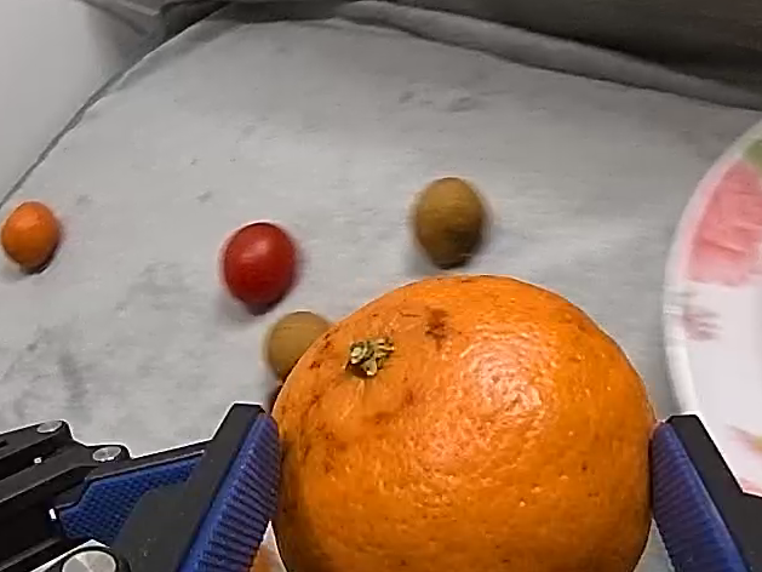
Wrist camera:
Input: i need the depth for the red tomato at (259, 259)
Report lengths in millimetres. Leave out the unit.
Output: 282
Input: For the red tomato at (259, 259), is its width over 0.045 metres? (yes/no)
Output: no
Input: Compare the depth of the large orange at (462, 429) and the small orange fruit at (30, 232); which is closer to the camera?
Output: large orange
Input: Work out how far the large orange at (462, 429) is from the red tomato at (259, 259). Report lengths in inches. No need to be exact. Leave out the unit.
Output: 8
